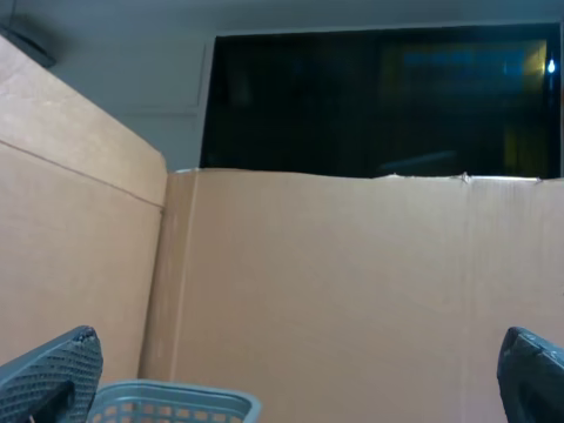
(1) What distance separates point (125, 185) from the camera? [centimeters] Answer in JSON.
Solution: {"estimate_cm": 87.5}
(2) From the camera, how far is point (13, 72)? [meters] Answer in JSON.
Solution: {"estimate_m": 0.588}
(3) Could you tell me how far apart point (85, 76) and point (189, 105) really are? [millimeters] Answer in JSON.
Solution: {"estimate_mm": 1008}
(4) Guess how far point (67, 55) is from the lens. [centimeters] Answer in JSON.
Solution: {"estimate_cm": 328.4}
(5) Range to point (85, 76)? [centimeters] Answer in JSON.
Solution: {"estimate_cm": 321.2}
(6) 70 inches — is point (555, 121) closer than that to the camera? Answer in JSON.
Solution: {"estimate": false}
